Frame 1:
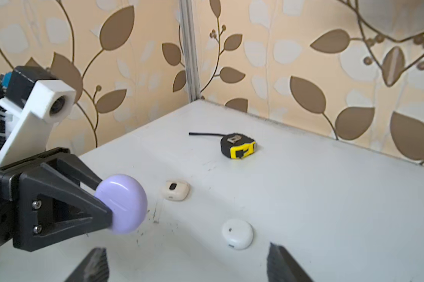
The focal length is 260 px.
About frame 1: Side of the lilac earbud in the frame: left.
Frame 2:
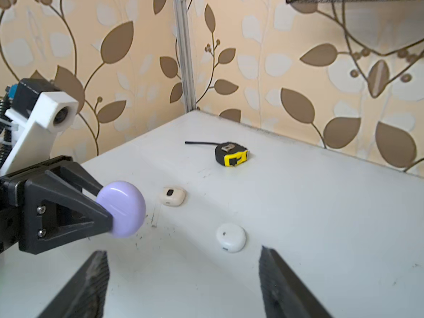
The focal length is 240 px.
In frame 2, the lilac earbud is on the left.
